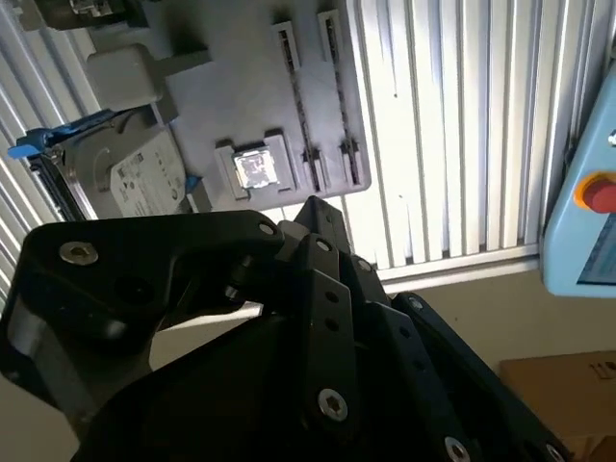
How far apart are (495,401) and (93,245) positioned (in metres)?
0.092

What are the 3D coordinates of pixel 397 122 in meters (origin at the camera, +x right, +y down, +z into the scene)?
(0.083, -0.098, 0.347)

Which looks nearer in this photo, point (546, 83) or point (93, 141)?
point (93, 141)

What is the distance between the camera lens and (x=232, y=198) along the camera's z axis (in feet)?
1.200

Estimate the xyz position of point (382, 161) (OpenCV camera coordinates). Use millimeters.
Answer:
(72, -66, 365)

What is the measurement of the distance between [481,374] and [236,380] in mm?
60

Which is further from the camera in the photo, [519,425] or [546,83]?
[546,83]

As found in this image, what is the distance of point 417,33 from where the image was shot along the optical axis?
31.1 cm

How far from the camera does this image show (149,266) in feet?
0.255

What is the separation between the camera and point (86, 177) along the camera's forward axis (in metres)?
0.224

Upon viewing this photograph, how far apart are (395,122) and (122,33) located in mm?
243

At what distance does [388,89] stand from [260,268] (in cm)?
27.5

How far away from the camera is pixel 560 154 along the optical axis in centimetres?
35.9

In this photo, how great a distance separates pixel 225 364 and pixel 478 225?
383 millimetres

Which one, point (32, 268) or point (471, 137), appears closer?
point (32, 268)

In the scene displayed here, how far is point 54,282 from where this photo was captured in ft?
0.213

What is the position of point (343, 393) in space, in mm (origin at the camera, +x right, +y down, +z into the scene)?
(6, 29, 67)

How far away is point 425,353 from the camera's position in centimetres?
8.7

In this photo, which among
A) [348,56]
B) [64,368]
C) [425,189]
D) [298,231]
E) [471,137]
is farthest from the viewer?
[425,189]

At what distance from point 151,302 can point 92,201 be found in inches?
7.43

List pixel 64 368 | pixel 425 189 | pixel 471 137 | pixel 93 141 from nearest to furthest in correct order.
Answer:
pixel 64 368 → pixel 93 141 → pixel 471 137 → pixel 425 189

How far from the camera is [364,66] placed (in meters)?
0.324

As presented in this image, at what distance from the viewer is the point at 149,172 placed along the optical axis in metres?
0.292
